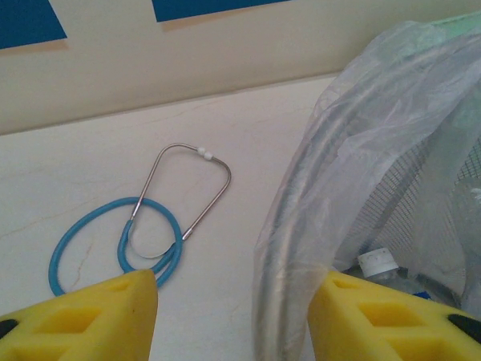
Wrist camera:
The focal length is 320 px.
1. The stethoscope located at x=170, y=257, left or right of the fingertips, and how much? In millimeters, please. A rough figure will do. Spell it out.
Sixty-seven millimetres to the left.
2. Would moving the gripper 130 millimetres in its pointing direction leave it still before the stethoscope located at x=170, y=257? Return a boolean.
True
